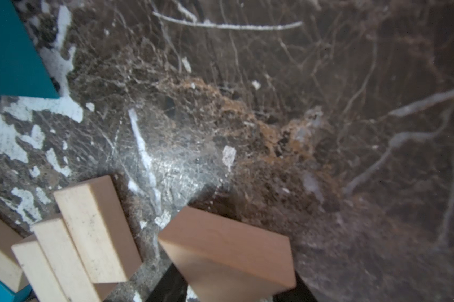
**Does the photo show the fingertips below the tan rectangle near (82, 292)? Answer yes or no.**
No

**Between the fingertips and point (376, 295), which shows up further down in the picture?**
Point (376, 295)

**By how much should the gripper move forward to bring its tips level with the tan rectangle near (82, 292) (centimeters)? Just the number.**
0.5

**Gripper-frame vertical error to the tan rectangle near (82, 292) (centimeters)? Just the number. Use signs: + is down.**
3.9

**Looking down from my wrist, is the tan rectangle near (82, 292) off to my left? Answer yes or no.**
Yes

